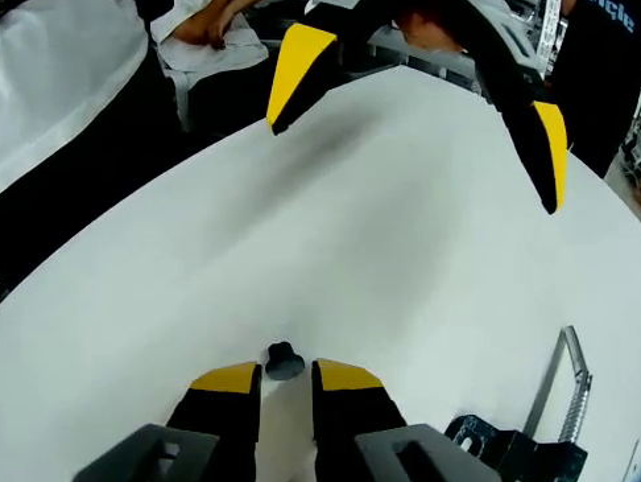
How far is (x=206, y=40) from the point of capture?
686mm

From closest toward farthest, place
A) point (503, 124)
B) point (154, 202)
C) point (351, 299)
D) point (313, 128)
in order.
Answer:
point (351, 299) → point (154, 202) → point (313, 128) → point (503, 124)

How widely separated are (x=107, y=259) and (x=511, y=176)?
391 millimetres

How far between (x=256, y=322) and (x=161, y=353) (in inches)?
2.27

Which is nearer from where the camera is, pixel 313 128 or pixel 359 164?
pixel 359 164

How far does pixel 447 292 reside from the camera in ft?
0.542

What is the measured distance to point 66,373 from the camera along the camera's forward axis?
0.103 metres

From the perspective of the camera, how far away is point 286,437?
10.9 centimetres

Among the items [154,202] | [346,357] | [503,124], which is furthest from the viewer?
[503,124]

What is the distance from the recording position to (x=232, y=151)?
0.241 m

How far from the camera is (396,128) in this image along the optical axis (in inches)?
11.23

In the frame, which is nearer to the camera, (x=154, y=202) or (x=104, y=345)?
(x=104, y=345)

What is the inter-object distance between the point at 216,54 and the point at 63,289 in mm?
956

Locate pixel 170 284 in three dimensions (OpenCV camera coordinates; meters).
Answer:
(-0.092, 0.028, 0.153)

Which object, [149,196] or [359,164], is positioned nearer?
[149,196]

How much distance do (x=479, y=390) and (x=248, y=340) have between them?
13.7 cm

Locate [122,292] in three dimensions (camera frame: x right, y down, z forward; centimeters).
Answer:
(-12.7, 3.5, 14.5)

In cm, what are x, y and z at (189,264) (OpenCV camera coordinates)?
(-8.3, 1.6, 16.4)

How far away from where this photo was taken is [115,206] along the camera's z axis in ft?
0.621

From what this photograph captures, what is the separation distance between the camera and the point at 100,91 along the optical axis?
0.150 m

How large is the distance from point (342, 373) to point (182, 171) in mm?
213

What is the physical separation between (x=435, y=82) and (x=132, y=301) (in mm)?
538

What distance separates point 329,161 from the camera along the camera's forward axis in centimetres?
23.7
